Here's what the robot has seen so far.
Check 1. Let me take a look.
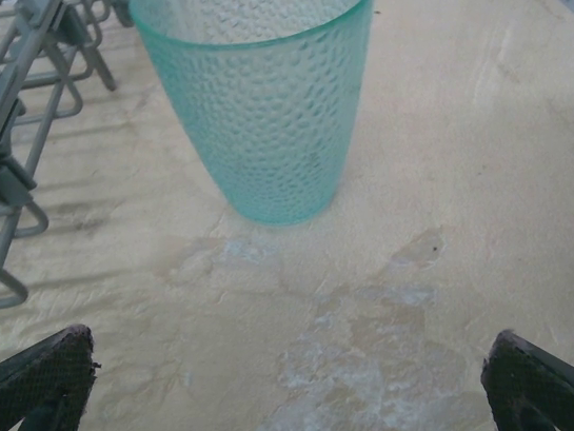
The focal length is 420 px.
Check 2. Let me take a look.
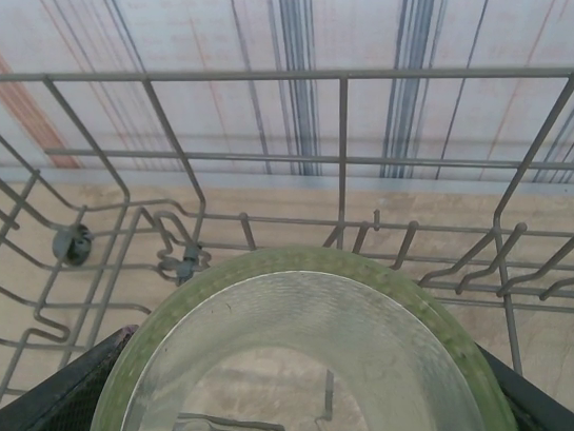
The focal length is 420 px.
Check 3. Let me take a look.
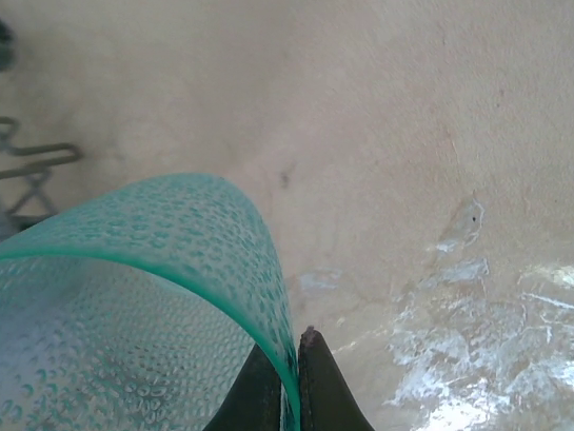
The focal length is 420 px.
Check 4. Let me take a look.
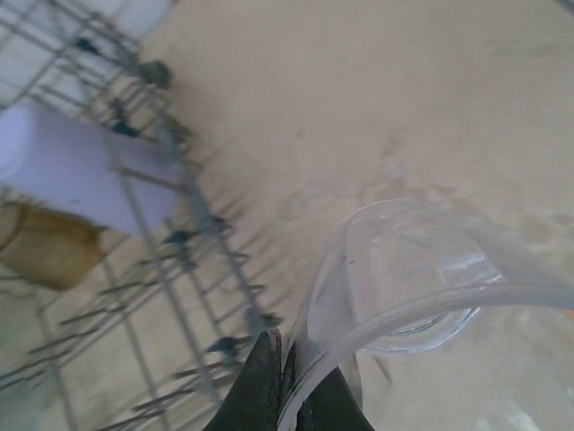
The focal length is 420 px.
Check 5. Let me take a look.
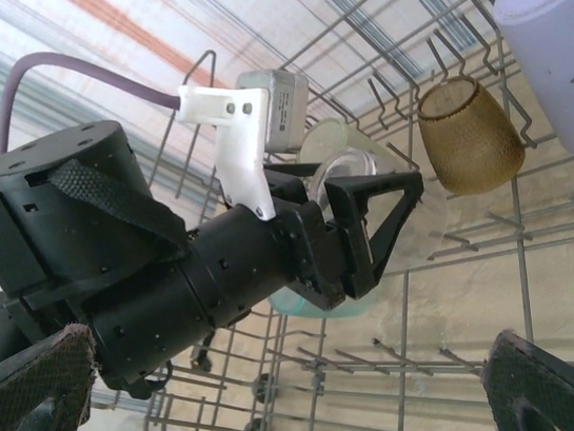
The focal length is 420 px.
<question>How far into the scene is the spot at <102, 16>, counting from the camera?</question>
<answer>About 24.3 inches.</answer>
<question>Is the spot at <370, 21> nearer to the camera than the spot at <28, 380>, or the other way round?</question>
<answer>The spot at <28, 380>.</answer>
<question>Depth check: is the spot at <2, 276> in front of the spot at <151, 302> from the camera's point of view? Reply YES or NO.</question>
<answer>YES.</answer>
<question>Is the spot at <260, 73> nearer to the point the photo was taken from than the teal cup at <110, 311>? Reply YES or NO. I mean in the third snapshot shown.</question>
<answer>NO.</answer>
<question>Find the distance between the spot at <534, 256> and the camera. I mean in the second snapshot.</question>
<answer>About 12.5 inches.</answer>
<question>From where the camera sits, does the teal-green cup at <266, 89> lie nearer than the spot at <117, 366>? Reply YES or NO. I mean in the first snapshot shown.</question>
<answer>YES.</answer>
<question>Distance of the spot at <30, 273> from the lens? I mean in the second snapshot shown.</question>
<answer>About 14.2 inches.</answer>
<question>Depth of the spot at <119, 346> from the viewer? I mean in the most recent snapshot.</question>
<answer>About 7.6 inches.</answer>
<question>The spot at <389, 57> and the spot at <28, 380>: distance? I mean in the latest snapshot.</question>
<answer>About 23.7 inches.</answer>
